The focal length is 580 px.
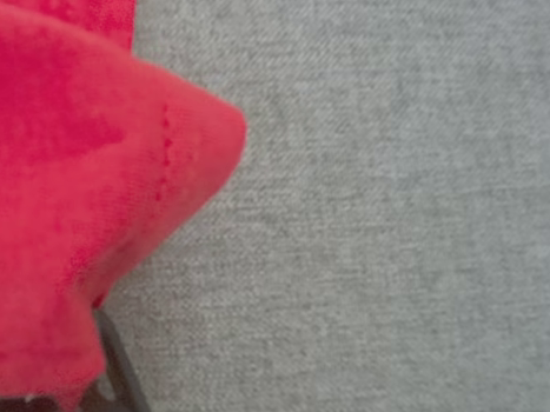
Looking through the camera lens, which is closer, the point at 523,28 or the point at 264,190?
the point at 264,190

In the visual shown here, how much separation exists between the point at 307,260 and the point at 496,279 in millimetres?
34

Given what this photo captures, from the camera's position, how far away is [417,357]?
11.0 cm

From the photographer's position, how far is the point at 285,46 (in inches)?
4.54

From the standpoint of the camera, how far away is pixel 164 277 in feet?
0.325

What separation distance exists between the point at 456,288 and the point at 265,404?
40 mm

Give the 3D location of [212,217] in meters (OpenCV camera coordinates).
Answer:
(-0.011, 0.002, 0.104)

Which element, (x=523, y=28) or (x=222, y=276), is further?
(x=523, y=28)

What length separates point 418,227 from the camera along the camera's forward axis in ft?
0.378

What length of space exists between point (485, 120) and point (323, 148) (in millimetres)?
31

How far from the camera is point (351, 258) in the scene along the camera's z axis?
110 millimetres

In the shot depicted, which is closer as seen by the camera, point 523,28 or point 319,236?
point 319,236

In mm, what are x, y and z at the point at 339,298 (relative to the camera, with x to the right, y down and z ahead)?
(11, 16, 108)

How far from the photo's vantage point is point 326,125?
0.374ft

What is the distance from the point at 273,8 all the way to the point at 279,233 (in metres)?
0.042

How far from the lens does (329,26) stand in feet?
0.391

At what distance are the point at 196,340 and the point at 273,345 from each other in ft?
0.044

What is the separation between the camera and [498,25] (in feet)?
0.429

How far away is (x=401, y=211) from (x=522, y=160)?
25 mm

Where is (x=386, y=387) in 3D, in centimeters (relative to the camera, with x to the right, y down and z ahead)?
(1.9, 3.1, 10.8)

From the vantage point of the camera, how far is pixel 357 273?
0.360ft
